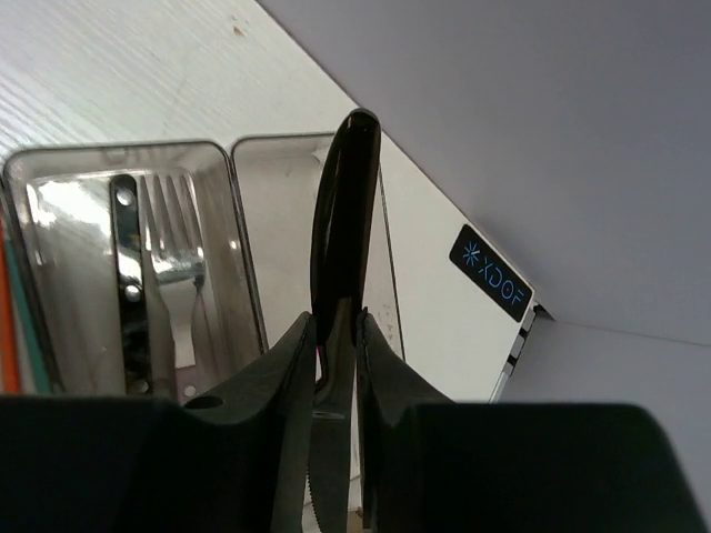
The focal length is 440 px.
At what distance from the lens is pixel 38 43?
0.19 meters

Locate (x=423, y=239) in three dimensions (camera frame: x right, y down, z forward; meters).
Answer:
(0.051, -0.025, 0.325)

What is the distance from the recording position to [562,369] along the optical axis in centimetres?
40.9

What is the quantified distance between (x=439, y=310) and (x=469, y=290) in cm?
3.6

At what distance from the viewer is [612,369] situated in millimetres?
379

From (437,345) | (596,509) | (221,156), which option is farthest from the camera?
(437,345)

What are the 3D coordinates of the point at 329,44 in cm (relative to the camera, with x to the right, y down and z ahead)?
(-1.6, -13.4, 25.3)

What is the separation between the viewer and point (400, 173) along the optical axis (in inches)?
12.18

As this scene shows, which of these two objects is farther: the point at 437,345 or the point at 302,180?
the point at 437,345

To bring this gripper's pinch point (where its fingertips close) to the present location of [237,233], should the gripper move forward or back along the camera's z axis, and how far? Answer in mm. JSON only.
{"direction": "forward", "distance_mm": 96}

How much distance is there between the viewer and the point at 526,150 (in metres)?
0.25

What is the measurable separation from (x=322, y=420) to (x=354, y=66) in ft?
0.67

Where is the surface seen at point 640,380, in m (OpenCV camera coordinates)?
(0.236, 0.089, 0.358)

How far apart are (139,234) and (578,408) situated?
0.739 feet

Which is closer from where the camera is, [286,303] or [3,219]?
[3,219]

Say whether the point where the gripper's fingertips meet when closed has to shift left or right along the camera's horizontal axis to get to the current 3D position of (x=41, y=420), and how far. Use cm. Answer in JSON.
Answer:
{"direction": "left", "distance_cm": 1.7}

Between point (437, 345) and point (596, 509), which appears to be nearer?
point (596, 509)

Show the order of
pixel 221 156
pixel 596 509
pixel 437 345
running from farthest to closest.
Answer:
pixel 437 345 → pixel 221 156 → pixel 596 509

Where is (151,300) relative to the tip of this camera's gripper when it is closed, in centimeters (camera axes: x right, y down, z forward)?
(-9.8, -0.3, 7.3)

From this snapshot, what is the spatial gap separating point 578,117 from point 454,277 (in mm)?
157

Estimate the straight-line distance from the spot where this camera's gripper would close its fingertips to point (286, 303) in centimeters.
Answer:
12.1

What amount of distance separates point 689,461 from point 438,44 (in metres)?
0.33

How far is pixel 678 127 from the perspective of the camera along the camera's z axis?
7.54 inches

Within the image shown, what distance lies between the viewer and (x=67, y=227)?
0.659 ft

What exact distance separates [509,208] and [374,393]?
26.6 cm

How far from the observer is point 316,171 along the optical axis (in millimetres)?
270

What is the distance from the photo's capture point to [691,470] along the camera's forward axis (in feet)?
1.00
